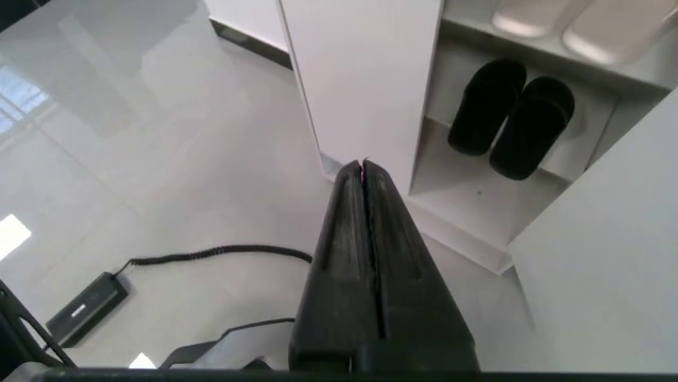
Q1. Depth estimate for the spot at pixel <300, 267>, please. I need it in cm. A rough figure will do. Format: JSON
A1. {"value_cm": 95}

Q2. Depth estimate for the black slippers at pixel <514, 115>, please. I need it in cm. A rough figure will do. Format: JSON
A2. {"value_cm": 60}

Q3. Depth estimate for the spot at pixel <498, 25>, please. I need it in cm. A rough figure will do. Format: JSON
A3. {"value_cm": 44}

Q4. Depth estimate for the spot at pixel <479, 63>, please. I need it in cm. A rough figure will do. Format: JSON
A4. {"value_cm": 67}

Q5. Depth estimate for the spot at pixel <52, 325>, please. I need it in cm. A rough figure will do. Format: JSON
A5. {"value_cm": 91}

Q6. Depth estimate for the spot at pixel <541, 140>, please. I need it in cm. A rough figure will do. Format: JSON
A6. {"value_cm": 58}

